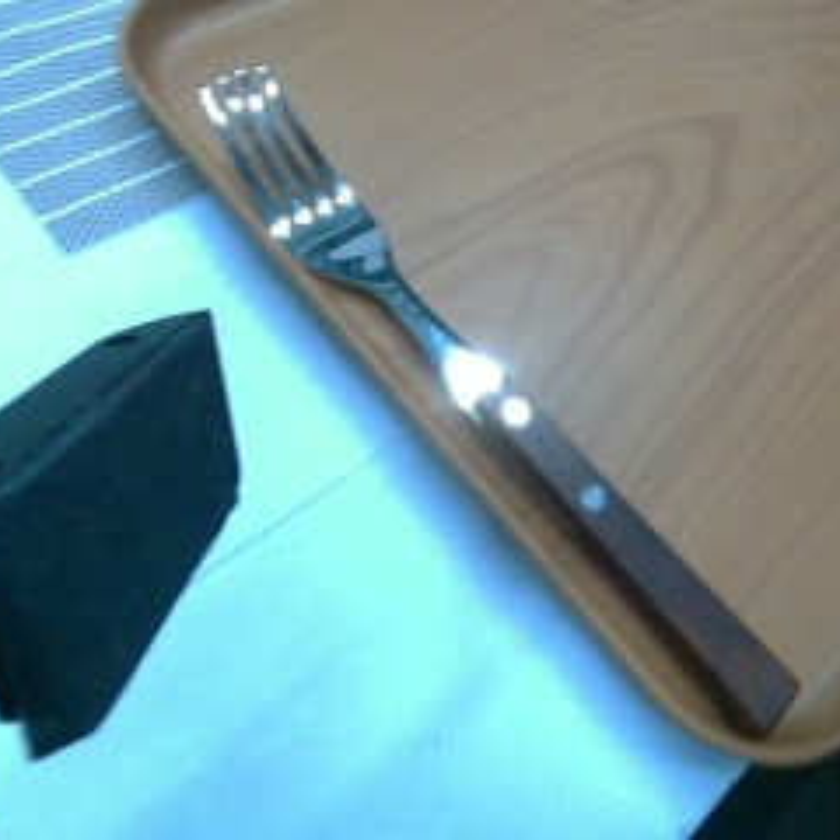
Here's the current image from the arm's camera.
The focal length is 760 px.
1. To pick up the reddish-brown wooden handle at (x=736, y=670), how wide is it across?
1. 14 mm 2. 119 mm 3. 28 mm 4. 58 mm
1
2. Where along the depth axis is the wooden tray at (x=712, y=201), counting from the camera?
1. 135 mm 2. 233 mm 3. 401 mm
2
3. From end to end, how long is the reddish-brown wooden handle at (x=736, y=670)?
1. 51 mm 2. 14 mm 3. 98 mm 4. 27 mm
3
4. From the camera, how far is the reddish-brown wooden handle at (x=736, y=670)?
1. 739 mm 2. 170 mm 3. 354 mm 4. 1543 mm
2
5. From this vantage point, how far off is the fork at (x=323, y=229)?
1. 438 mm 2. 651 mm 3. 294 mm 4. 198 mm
4
